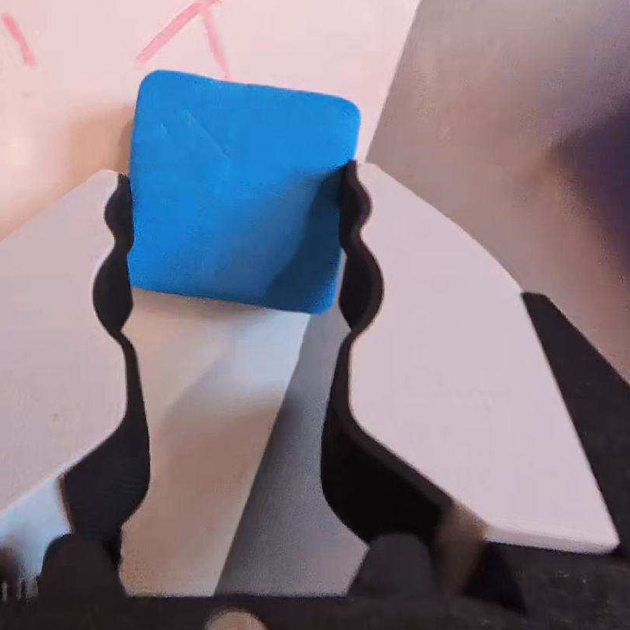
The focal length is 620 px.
From the surface at 206,331 to the surface at 169,308 it is 11mm.
The segment joining the surface at 296,499 and the surface at 293,80 has a length of 108mm.
The distance between the camera and the surface at 206,331 comes out to 159mm.
